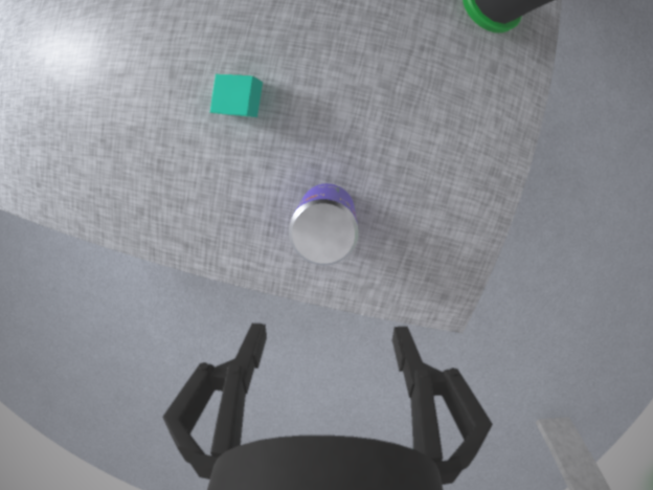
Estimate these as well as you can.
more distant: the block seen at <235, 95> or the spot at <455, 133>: The spot at <455, 133>
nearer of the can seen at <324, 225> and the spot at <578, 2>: The can seen at <324, 225>
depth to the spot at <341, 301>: 18.8in
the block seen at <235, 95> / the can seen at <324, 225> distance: 7.5in
